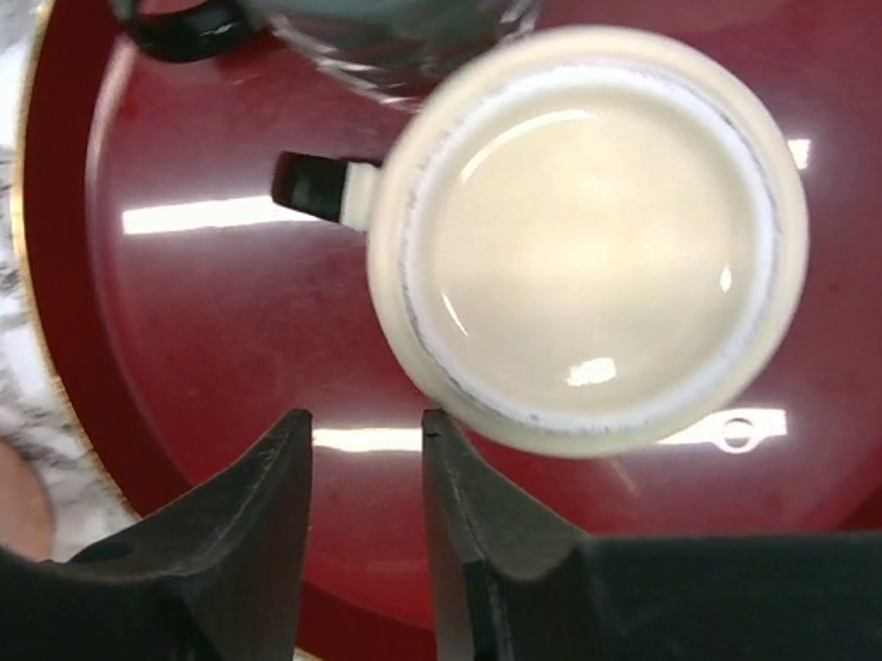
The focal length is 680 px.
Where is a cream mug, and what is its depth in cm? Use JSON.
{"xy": [584, 216], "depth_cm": 13.8}
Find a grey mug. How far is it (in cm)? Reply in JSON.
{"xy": [391, 5], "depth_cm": 12.7}
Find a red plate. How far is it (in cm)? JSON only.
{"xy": [204, 314], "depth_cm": 23.2}
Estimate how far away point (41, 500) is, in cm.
26.1
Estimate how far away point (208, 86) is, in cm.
21.5
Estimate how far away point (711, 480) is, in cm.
21.5
